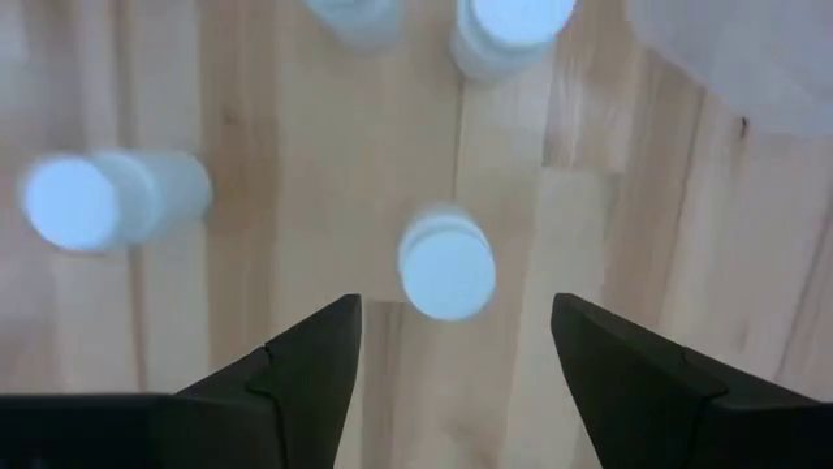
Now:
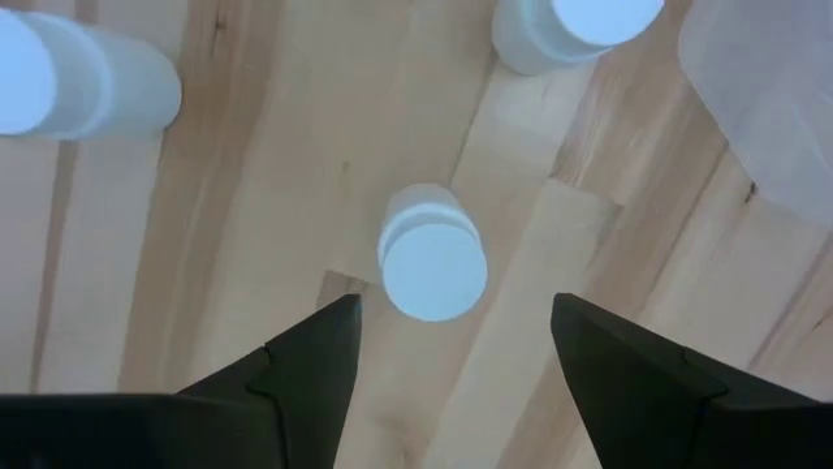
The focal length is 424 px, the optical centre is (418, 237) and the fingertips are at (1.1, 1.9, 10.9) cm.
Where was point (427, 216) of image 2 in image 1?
[431, 228]
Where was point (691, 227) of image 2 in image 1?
[694, 177]
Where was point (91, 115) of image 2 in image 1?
[147, 217]
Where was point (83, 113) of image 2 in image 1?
[142, 219]
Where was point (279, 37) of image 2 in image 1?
[277, 114]
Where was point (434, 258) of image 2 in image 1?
[443, 263]
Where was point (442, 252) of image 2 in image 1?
[449, 256]
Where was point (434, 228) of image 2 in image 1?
[438, 237]
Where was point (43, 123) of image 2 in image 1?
[114, 235]
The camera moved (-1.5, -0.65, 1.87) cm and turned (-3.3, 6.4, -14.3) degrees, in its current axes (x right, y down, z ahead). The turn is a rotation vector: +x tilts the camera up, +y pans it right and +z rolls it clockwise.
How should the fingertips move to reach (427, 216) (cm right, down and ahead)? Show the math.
In image 1: (431, 228)
Lens distortion: small
Without the rotation = (431, 228) rotated by (3.3, -6.4, 14.3) degrees = (389, 201)
Disparity in x = 389 - 427 = -38 px
Pixels from centre = 389 - 418 = -29 px
Depth = (focal length × move right - pixels from centre × move ahead) / disparity = (424 × (-1.5) - (-29) × 1.87) / (-38) = (-636 - (-54.23)) / (-38) = -581.77 / (-38) = 15.3 cm
Right of the camera = (x - centre x) × depth / focal length = (427 - 418) × 15.3 / 424 = 0.3 cm
Down from the camera = (y - centre y) × depth / focal length = (216 - 237) × 15.3 / 424 = -0.8 cm
Offset = (right, down, depth) - fingertips = (0.3, -0.8, 15.3) - (1.1, 1.9, 10.9) = (-0.8, -2.7, 4.4) cm
Between the fingers? no
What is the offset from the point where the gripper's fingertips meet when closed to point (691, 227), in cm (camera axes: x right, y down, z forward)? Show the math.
In image 1: (694, 177)
Lens distortion: small
Without the rotation = (694, 177) rotated by (3.3, -6.4, 14.3) degrees = (641, 217)
Disparity in x = 641 - 691 = -50 px
Pixels from centre = 641 - 418 = 223 px
Depth = (focal length × move right - pixels from centre × move ahead) / disparity = (424 × (-1.5) - 223 × 1.87) / (-50) = (-636 - 417.01) / (-50) = -1053.01 / (-50) = 21.1 cm
Right of the camera ≈ 13.8 cm
Down from the camera ≈ -0.5 cm
Offset = (right, down, depth) - fingertips = (13.8, -0.5, 21.1) - (1.1, 1.9, 10.9) = (12.7, -2.4, 10.2) cm
Between the fingers? no
